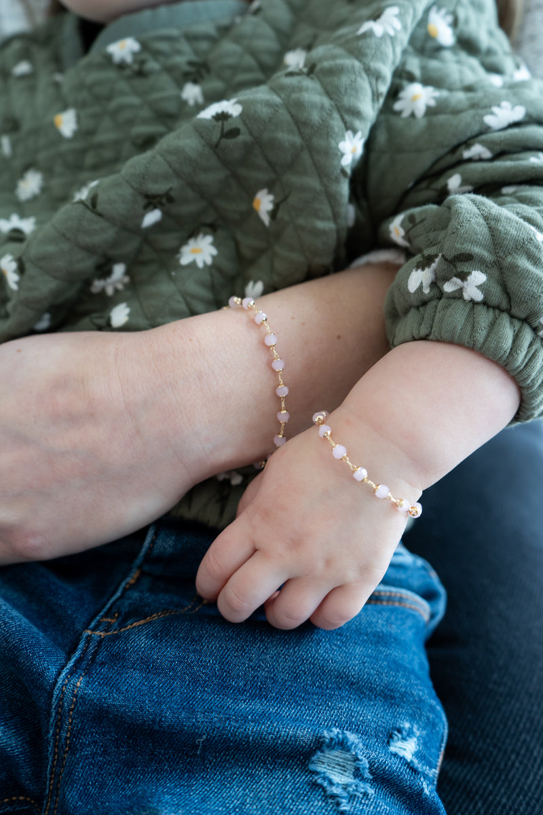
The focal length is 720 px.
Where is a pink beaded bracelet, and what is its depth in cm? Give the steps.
Location: (275, 363)
Edge pixels: (251, 298), (283, 443)
Size in pixels = sqrt((283 - 251)**2 + (443 - 298)**2) = 148 px
Physical size ~ 5.2 cm
Depth = focal length * physical size / size in pixels = 720 * 5.2 / 148 = 25.3 cm
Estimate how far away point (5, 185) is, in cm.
32.2
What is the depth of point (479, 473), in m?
0.344
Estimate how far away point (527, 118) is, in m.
0.254
